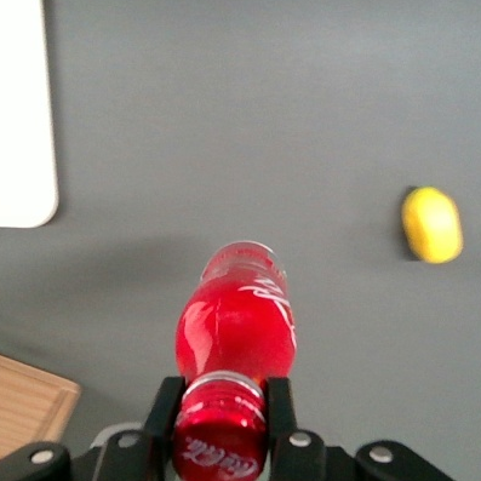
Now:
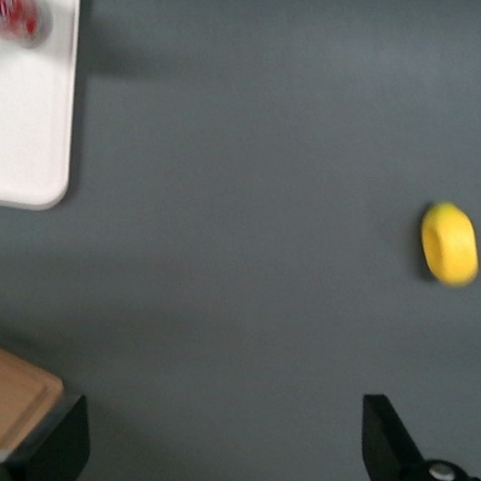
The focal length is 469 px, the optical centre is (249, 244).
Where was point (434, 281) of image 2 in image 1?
[417, 260]
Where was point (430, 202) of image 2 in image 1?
[411, 186]
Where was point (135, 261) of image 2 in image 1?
[130, 268]
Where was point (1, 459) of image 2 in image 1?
on the gripper
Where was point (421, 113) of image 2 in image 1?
[395, 99]
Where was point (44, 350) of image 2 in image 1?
[55, 358]
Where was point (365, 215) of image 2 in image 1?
[348, 203]
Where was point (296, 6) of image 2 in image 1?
[261, 3]
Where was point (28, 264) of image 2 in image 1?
[28, 282]
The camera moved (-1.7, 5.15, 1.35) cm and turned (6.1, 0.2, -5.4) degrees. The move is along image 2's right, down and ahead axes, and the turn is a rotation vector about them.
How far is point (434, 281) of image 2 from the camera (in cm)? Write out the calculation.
Match in image 1: (417, 260)
Lens distortion: small
With the camera's turn undone = (417, 260) rotated by (-6.1, -0.2, 5.4) degrees = (412, 326)
Disparity in y = 326 - 281 = 45 px
Pixels from centre = 326 - 244 = 82 px
Depth = (focal length * move down - pixels from centre * move ahead) / disparity = (469 * 5.15 - 82 * 1.35) / 45 = (2415.35 - 110.7) / 45 = 2304.65 / 45 = 51.2 cm
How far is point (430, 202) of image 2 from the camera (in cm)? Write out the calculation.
Match in image 1: (411, 186)
Lens distortion: small
With the camera's turn undone = (411, 186) rotated by (-6.1, -0.2, 5.4) degrees = (411, 251)
Disparity in y = 251 - 202 = 49 px
Pixels from centre = 251 - 244 = 7 px
Depth = (focal length * move down - pixels from centre * move ahead) / disparity = (469 * 5.15 - 7 * 1.35) / 49 = (2415.35 - 9.45) / 49 = 2405.9 / 49 = 49.1 cm
